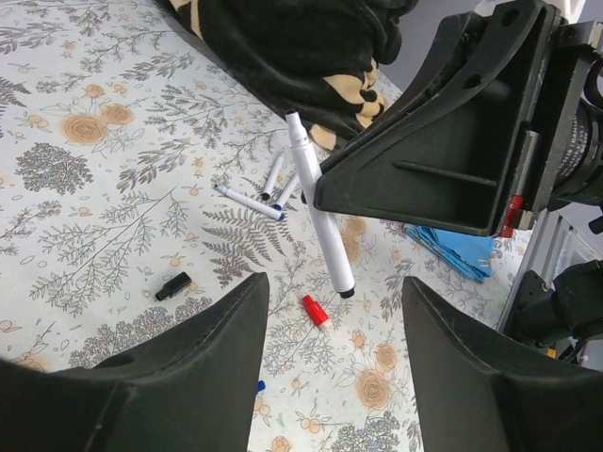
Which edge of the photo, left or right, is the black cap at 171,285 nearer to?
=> left
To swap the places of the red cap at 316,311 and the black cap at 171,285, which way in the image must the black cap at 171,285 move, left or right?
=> right
